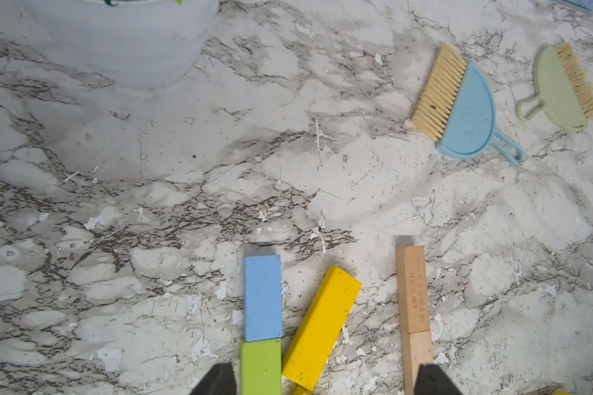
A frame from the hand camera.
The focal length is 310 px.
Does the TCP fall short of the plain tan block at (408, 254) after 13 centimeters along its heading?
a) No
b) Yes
b
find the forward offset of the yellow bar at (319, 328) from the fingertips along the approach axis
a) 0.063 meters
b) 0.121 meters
b
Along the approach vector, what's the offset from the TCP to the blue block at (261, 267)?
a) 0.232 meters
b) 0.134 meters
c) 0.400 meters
b
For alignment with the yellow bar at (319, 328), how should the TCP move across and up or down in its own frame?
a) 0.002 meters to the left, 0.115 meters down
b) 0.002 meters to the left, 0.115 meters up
a
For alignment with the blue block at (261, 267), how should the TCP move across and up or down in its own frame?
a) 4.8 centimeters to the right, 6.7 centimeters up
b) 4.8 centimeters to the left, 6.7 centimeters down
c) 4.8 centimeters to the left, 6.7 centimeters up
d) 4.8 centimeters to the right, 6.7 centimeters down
b
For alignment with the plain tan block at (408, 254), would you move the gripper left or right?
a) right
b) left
a
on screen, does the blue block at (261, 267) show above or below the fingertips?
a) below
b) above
b
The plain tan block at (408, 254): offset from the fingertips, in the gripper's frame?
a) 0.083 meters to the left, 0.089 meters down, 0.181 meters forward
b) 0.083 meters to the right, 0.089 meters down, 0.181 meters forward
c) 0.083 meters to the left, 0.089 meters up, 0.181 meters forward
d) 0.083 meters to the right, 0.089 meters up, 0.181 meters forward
b
